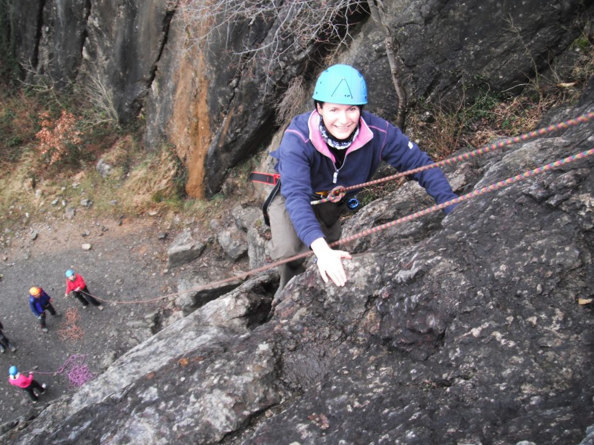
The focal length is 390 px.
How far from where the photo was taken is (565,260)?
2.21 meters

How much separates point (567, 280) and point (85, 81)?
13.6 m

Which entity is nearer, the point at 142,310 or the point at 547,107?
the point at 547,107

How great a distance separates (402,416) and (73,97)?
1372 centimetres

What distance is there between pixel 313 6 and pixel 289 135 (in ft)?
13.9

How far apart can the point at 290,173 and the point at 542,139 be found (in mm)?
2312

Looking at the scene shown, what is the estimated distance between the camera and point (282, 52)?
7.21 m

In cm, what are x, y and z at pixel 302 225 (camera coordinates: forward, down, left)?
(283, 3, -4)

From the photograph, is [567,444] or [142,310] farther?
[142,310]

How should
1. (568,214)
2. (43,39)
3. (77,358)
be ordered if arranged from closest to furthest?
(568,214)
(77,358)
(43,39)

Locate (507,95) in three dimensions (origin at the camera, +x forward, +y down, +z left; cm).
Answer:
(562, -185, -308)

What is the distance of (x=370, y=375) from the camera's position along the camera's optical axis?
8.12ft

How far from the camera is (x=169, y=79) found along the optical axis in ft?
33.1

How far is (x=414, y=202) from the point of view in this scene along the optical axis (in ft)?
13.7

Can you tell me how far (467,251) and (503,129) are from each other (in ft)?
12.0

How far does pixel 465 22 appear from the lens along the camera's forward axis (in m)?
5.54

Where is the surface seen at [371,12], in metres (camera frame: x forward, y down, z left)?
(5.84, -3.17, -1.12)

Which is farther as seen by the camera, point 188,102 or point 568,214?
point 188,102

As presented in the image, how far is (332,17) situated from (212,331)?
569 centimetres

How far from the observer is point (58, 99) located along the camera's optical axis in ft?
40.8

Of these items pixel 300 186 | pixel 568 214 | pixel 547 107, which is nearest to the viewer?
pixel 568 214

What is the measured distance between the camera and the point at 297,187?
9.89ft

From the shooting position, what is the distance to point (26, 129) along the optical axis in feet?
39.7
